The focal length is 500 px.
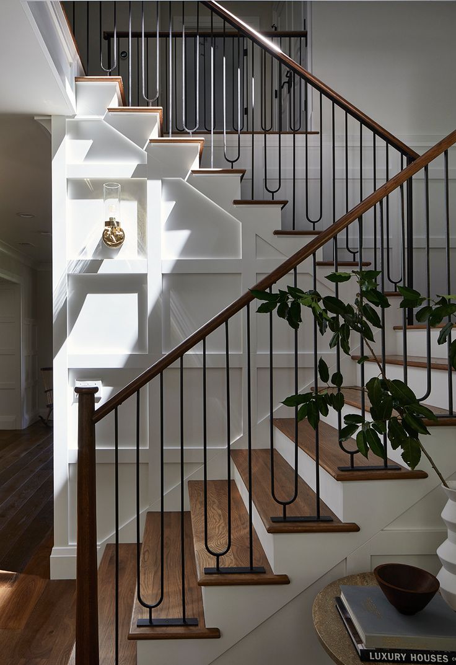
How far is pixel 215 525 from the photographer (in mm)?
2430

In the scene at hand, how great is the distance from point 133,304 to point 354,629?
6.99 ft

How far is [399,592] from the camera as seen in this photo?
157 centimetres

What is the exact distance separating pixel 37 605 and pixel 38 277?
7.59m

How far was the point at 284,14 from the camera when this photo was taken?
5648 millimetres

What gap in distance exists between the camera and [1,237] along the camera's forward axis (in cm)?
686

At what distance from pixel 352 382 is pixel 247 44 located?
4.01 m

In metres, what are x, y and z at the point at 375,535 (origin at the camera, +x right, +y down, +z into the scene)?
(0.59, 0.81, 1.98)

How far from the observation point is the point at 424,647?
148 centimetres

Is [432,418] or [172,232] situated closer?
[432,418]

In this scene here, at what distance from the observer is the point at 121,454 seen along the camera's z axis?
3.11m

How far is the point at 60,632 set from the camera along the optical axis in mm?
2516

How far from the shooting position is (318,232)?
324 cm

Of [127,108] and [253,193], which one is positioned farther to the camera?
[253,193]

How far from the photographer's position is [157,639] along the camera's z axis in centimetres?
191

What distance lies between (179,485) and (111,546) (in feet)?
1.78

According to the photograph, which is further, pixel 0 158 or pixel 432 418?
pixel 0 158

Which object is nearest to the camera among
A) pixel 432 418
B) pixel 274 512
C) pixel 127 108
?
pixel 432 418

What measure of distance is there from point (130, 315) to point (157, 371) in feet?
3.80

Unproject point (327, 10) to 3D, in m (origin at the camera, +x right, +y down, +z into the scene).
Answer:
(0.85, -2.74, 4.23)

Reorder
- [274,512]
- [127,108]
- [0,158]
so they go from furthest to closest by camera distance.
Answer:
[0,158] > [127,108] > [274,512]

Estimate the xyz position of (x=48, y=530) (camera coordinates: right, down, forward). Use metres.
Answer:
(-1.37, 1.50, 3.77)

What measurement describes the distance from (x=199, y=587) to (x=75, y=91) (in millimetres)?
2815
